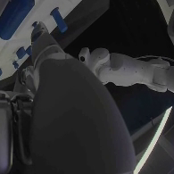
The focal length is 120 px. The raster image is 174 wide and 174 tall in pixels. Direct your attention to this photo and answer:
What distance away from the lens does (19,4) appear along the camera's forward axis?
4.13 inches

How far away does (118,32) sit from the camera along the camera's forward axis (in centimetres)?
119.9

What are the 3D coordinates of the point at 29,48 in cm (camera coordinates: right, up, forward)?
(-14.7, 8.2, 27.8)

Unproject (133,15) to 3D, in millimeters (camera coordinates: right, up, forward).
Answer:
(523, 561, 1185)

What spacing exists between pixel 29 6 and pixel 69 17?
25.6 centimetres

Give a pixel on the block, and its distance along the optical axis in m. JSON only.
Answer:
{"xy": [13, 13], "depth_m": 0.109}

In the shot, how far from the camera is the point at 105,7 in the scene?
0.593 m

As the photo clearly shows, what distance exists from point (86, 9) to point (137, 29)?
3.248 feet

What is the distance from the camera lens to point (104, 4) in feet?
1.765

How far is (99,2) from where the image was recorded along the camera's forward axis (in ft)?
1.448

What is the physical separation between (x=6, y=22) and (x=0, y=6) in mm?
19

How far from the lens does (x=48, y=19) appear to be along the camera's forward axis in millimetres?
240

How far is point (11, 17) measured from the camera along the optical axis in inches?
4.33

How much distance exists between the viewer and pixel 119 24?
119.4 cm

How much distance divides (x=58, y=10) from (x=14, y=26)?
0.428 feet
